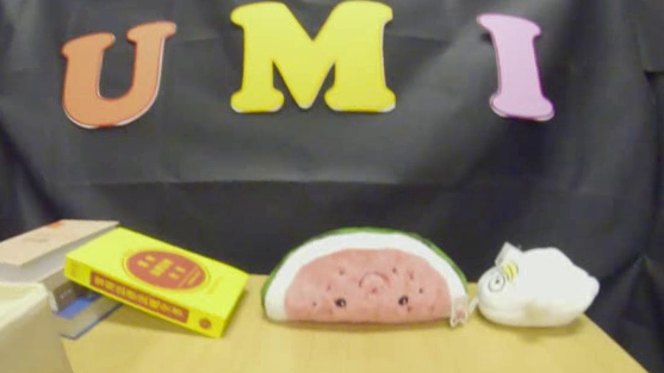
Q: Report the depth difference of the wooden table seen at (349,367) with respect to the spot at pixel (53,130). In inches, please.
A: -14.5 inches
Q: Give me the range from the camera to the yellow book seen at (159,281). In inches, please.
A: 19.1 inches
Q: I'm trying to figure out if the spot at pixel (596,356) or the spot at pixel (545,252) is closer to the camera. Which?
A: The spot at pixel (596,356)
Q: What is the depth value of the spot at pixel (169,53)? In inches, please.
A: 30.7 inches
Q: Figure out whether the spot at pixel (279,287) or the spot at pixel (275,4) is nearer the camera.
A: The spot at pixel (279,287)
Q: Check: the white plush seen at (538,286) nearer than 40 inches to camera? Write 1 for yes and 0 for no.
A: 1
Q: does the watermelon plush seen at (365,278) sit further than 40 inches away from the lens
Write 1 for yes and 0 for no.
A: 0
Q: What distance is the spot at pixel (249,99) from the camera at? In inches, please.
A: 30.9 inches
